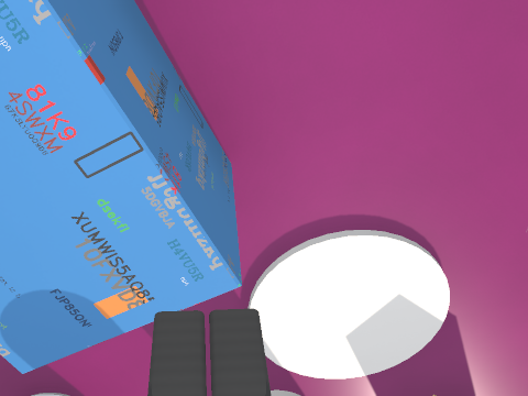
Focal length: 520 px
Is the coaster at (350, 304) left or right of the robot hand? Right.
Tell me the sideways offset of the box at (39, 168) relative to the end effector. Left: 0.039 metres.
How big is the gap between the gripper tips and the surface at (515, 13)? 0.154 metres.
Looking at the image, is the surface at (65, 314) situated on the gripper's left or right? Left.
how much to nudge the hand left or right for the surface at (221, 139) Right: 0.008 metres.
